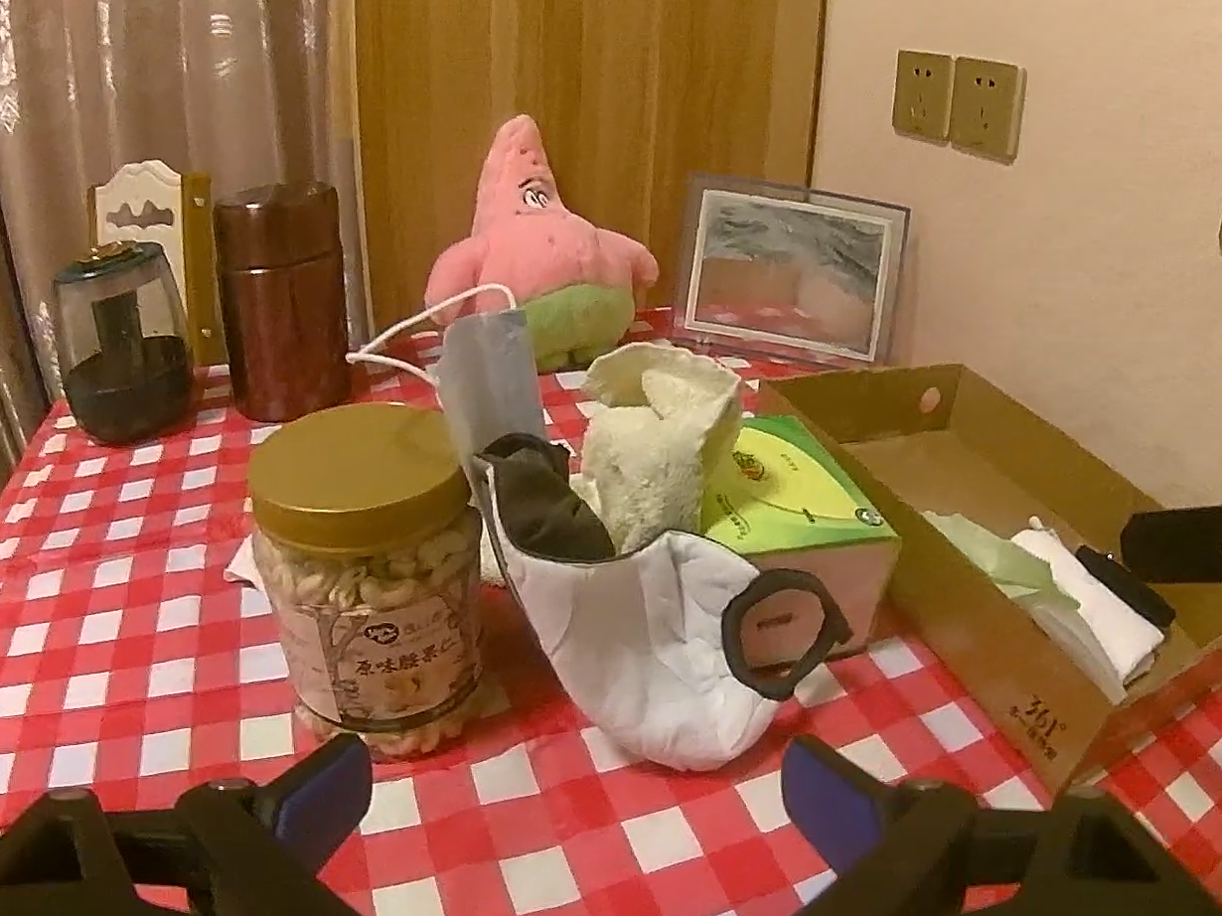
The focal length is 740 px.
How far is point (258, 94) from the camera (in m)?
1.158
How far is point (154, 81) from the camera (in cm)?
107.9
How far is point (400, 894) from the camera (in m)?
0.279
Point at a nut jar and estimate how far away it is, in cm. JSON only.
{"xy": [369, 583], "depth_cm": 28.0}
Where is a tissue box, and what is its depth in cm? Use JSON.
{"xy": [808, 513], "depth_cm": 34.4}
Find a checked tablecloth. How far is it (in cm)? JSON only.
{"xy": [568, 860], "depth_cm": 29.5}
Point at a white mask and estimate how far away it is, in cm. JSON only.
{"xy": [679, 653], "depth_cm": 33.1}
